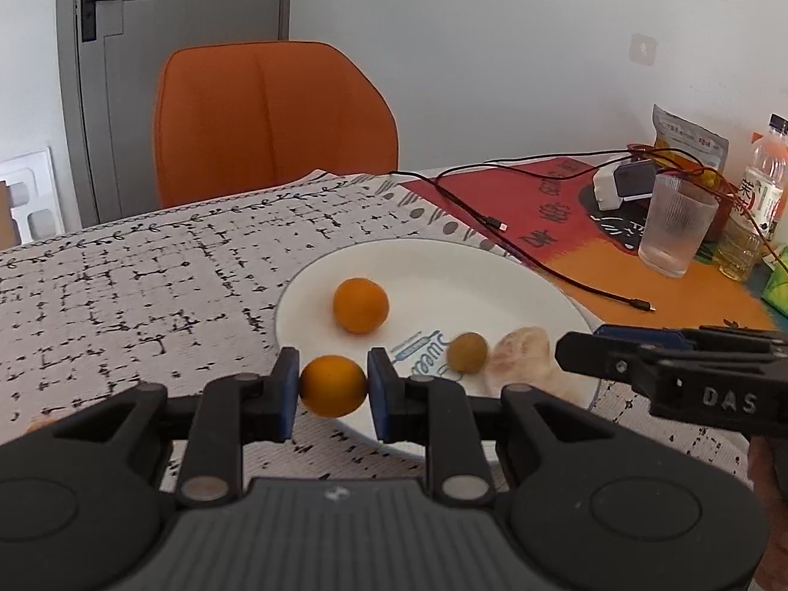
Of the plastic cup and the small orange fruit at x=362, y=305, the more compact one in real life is the small orange fruit.
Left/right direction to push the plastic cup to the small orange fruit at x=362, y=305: left.
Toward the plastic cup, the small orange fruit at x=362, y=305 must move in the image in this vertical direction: up.
